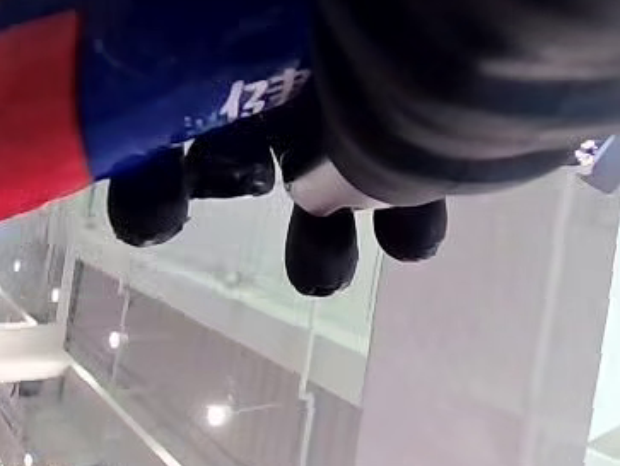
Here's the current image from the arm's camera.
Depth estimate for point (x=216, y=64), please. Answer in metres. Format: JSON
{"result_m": 0.073}

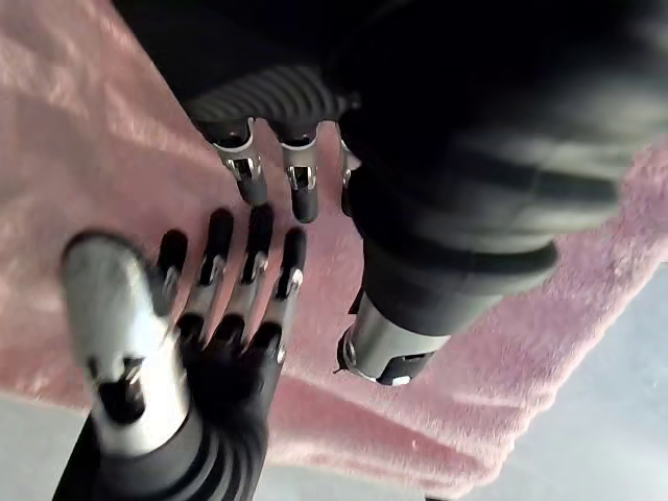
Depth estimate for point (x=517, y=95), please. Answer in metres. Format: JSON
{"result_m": 0.034}

